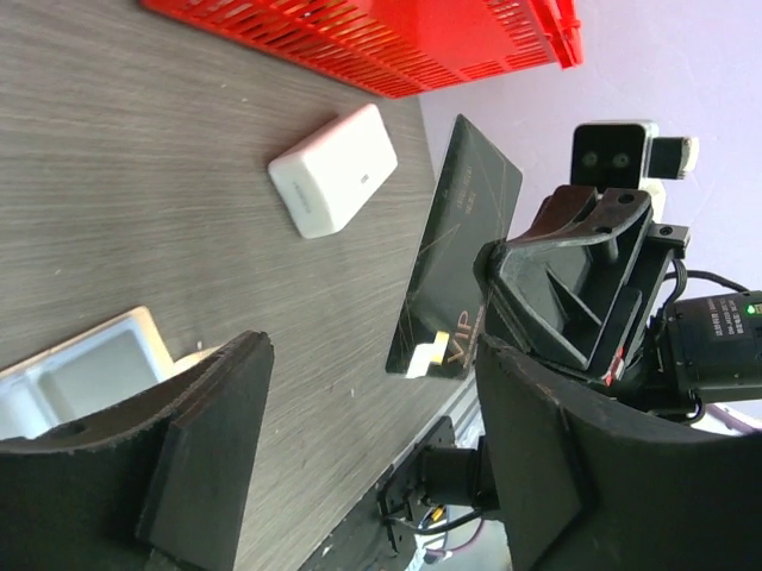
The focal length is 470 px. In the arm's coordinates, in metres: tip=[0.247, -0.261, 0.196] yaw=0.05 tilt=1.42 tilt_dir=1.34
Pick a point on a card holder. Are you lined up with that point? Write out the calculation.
Card holder: pixel (72, 381)
Where the gripper would land if lowered vertically: (64, 392)
Offset right in the image ~ 0.002 m
Offset up in the image ~ 0.006 m
Image right, in the arm's axes = (cos(yaw), sin(yaw)) = (cos(0.05), sin(0.05)) = (0.999, 0.050)
Image up, in the arm's axes = (-sin(yaw), cos(yaw)) = (-0.050, 0.999)
Move = offset right * image right + offset up * image up = 0.002 * (0.999, 0.050) + 0.006 * (-0.050, 0.999) = (0.002, 0.006) m
New position = tip + move = (0.247, -0.261) + (0.002, 0.006) = (0.249, -0.255) m
Distance to move = sqrt(0.002**2 + 0.006**2) = 0.006 m
Lined up (within 0.02 m)? 0.006 < 0.02, so yes
